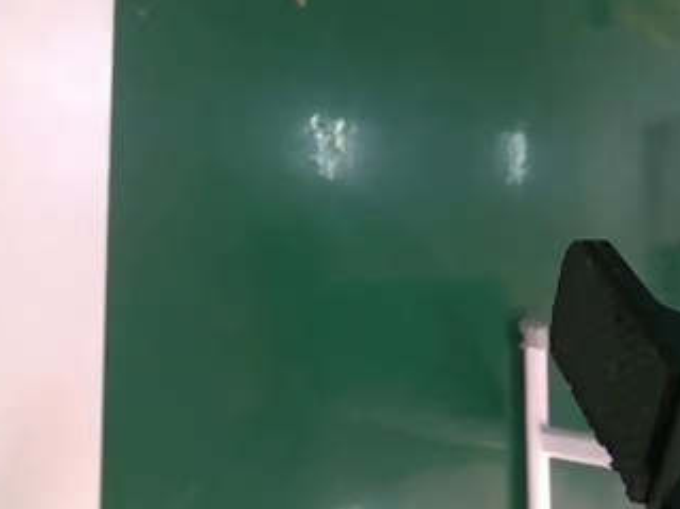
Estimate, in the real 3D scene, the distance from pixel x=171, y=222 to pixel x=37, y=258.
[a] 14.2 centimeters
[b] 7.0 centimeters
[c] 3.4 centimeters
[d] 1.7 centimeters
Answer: [b]
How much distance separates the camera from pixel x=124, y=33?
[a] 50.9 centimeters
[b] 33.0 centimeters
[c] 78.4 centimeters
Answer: [b]
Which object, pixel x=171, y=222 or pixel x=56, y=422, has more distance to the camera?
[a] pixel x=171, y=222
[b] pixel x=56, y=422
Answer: [a]
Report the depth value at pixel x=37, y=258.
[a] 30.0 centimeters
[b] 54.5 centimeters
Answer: [a]
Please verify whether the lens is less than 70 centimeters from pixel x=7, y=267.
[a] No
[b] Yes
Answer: [b]
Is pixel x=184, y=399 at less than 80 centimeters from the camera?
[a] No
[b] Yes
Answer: [b]
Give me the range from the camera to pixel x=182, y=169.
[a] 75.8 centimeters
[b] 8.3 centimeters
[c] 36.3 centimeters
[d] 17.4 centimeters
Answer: [c]
